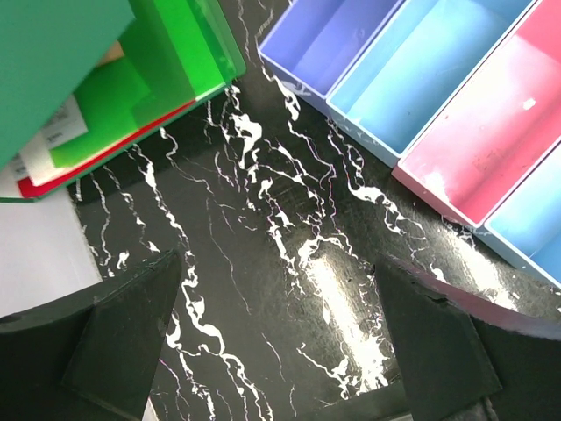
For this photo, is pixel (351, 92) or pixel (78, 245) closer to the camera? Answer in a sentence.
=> Comparing pixel (351, 92) with pixel (78, 245), the nearer to the camera is pixel (351, 92).
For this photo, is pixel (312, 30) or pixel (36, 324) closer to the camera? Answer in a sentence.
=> Comparing pixel (312, 30) with pixel (36, 324), the nearer to the camera is pixel (36, 324).
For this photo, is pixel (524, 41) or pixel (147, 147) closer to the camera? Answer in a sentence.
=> Comparing pixel (524, 41) with pixel (147, 147), the nearer to the camera is pixel (524, 41).
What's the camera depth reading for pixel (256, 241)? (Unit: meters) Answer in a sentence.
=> The range from the camera to pixel (256, 241) is 0.357 m.
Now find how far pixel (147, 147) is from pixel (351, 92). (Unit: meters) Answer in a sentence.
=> The real-world distance between pixel (351, 92) and pixel (147, 147) is approximately 0.234 m.
